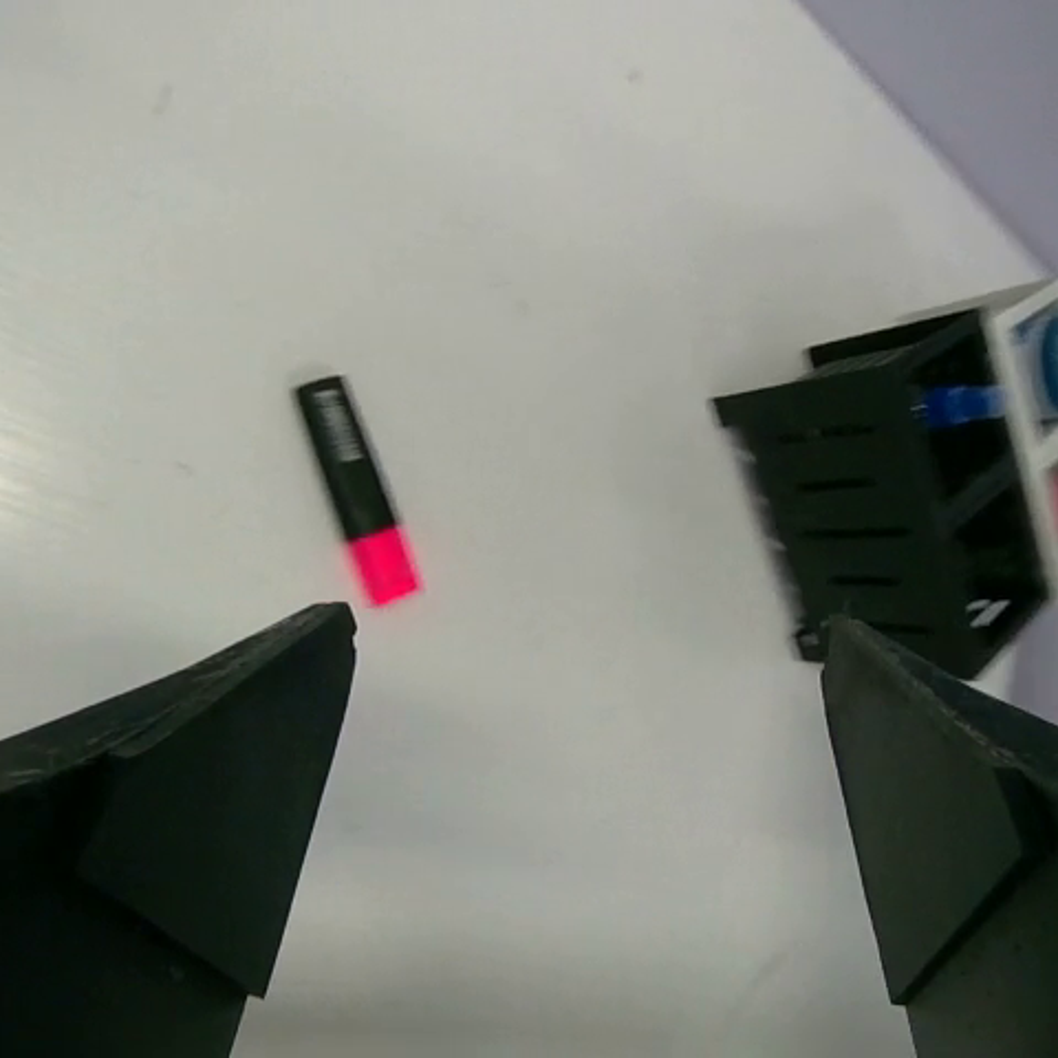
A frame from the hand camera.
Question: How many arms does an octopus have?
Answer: An octopus has eight arms.

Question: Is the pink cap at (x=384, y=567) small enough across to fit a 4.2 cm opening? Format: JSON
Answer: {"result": true}

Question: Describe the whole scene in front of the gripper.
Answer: A black marker-like object with a bright pink end lies on a pale, smooth surface. To the right is a black slotted holder with a few things in it, including something blue. Two dark gripper fingers reach in from the lower left and lower right.

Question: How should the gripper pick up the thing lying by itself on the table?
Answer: Gently, across its narrow middle.

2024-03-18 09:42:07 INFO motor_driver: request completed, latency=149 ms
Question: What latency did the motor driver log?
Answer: The motor driver logged a latency of 149 ms.

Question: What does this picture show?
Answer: It shows a robot gripper's view of a white tabletop with a black and pink highlighter-like pen and a black desk organizer.

